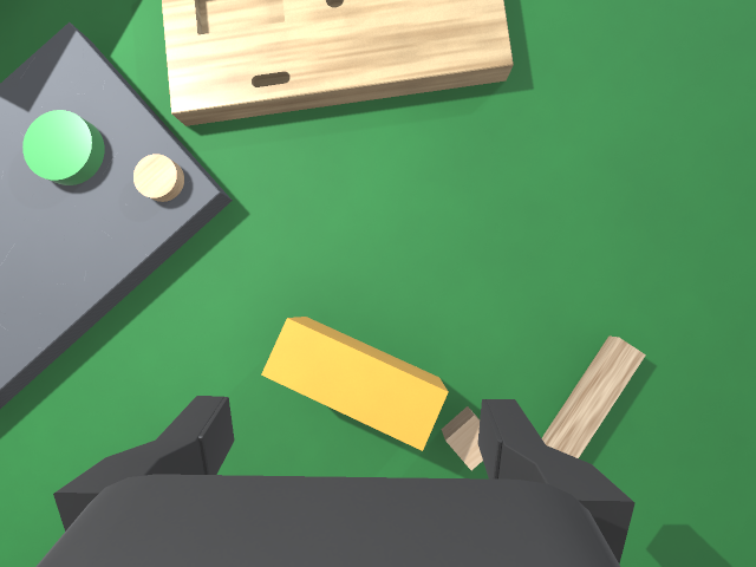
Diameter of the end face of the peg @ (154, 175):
2.5 cm
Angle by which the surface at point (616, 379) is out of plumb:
90°
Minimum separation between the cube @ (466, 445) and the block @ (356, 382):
1.3 cm
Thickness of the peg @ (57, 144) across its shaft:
4.0 cm
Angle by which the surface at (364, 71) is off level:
0°
